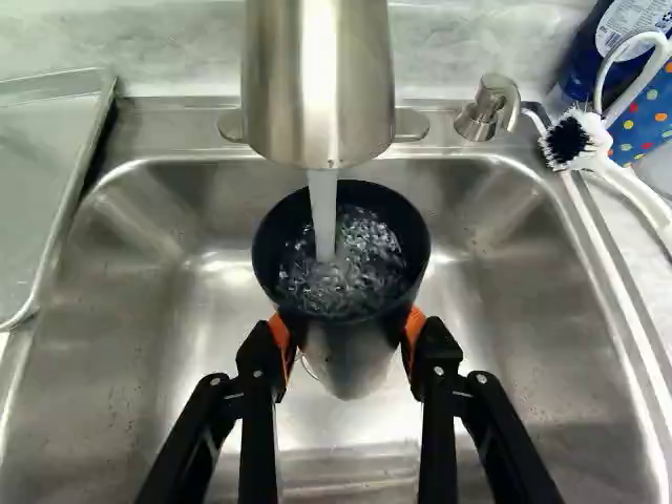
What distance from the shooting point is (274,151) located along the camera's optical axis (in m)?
0.074

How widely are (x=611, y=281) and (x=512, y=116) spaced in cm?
19.8

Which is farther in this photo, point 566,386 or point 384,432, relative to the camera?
point 384,432

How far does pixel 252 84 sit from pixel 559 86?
1.517 ft

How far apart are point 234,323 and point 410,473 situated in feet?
1.107

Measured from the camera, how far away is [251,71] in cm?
7.4

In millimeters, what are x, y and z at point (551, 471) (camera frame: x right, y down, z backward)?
(221, 227, -259)

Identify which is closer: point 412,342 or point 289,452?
point 412,342

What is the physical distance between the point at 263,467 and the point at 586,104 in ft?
1.587

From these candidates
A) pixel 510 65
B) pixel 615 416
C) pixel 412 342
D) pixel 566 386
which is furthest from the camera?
pixel 510 65

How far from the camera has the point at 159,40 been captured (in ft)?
0.928

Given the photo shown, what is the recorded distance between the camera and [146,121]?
0.303 m

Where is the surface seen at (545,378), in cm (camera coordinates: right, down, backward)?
(24.4, 14.4, -30.2)

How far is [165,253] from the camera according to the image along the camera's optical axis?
14.19 inches

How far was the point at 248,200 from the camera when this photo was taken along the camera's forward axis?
349 millimetres

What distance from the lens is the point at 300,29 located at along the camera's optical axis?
0.065 m

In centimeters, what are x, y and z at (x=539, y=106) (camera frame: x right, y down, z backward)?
(28.0, -22.4, -35.6)

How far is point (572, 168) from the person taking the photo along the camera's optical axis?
0.290m

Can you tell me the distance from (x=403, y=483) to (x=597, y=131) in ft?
1.586

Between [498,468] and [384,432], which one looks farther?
[384,432]

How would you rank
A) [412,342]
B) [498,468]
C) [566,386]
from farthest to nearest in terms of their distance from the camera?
[566,386]
[412,342]
[498,468]

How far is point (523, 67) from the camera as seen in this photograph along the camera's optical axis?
0.336 m

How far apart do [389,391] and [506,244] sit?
0.928ft
